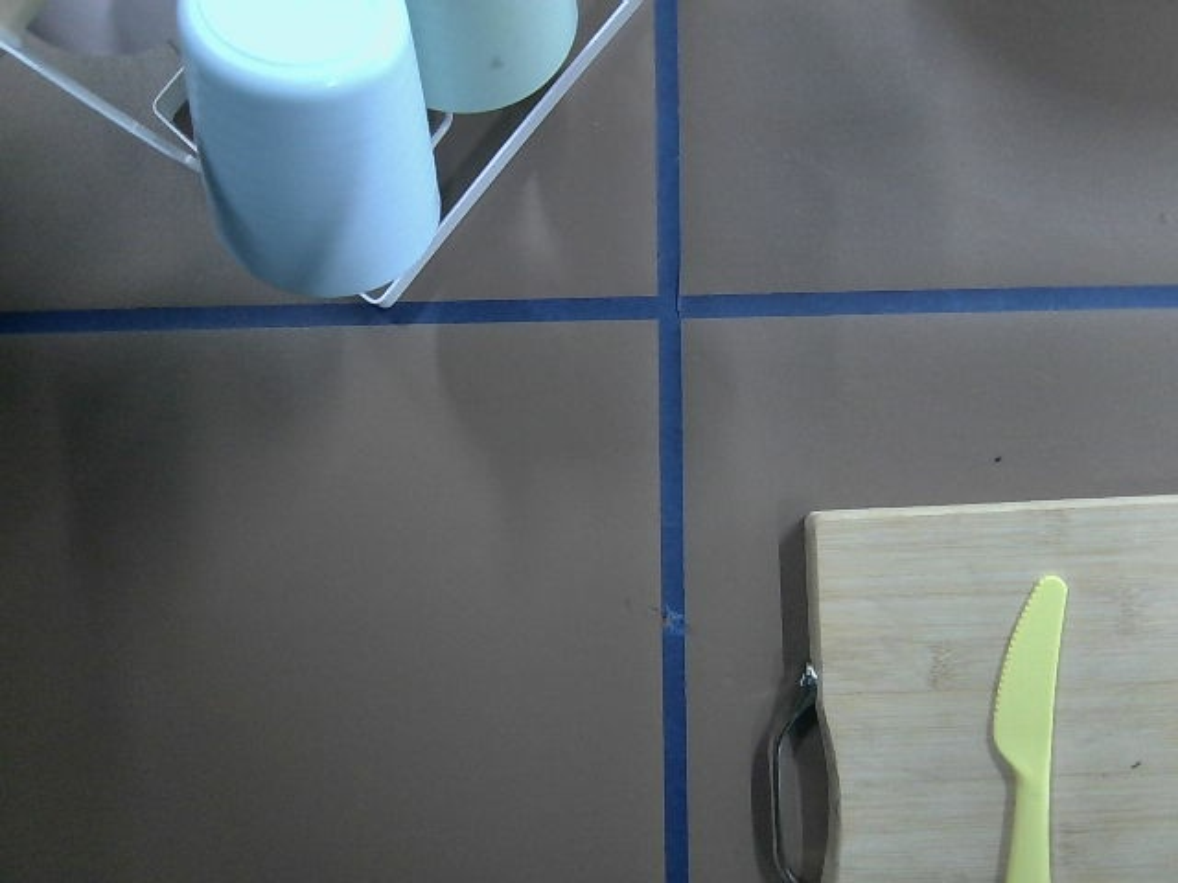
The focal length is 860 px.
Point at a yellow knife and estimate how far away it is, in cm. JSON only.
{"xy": [1029, 727], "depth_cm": 33.9}
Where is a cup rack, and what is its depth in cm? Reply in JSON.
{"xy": [494, 170], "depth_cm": 36.2}
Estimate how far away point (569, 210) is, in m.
0.362
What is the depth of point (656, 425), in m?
0.361
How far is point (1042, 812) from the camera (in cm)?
33.9
